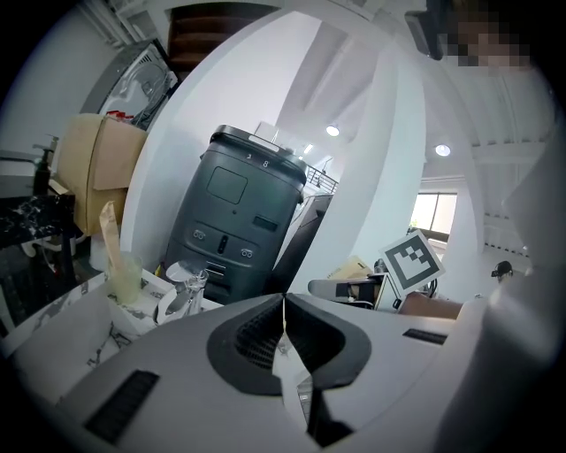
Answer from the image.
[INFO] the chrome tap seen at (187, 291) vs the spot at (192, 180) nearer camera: the chrome tap seen at (187, 291)
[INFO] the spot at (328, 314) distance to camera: 0.068 m
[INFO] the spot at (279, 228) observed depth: 0.638 m
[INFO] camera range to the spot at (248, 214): 0.572 m
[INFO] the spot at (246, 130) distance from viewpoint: 1.311 m
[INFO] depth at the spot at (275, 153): 0.501 m
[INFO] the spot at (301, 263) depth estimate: 0.811 m
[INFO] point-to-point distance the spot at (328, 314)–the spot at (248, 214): 0.542 m
